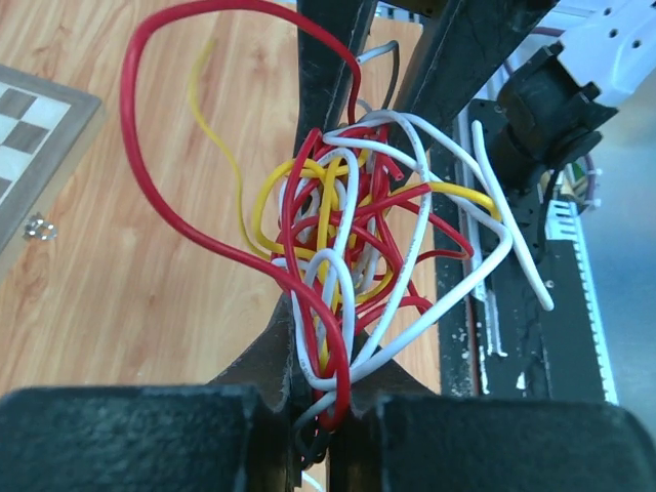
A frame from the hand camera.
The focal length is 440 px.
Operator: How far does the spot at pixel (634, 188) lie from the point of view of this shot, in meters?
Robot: 0.521 m
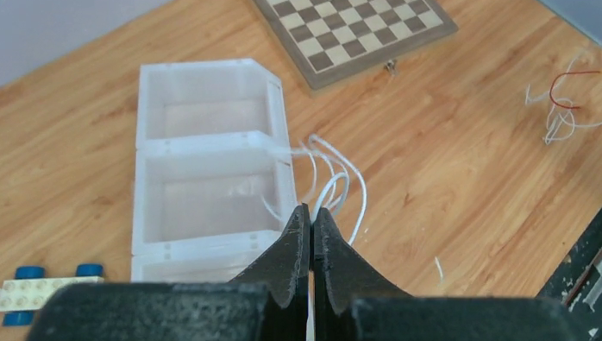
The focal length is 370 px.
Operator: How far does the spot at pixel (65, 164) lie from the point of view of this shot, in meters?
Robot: 0.501 m
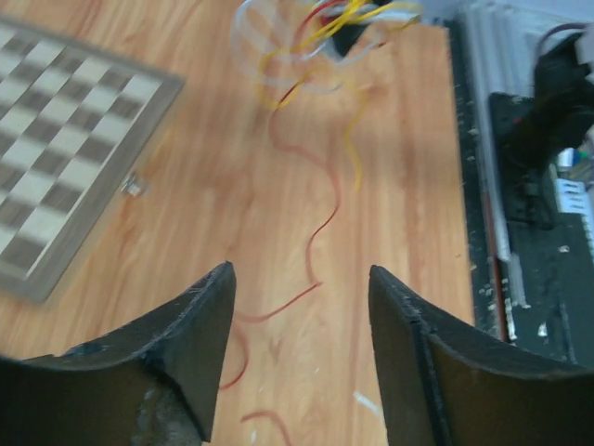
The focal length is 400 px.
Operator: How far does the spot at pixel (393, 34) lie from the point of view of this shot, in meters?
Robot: 0.611 m
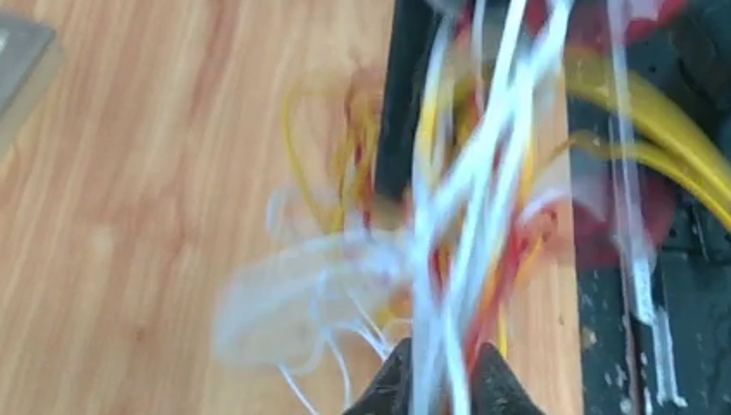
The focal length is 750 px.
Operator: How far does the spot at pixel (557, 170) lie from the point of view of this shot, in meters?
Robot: 0.515 m
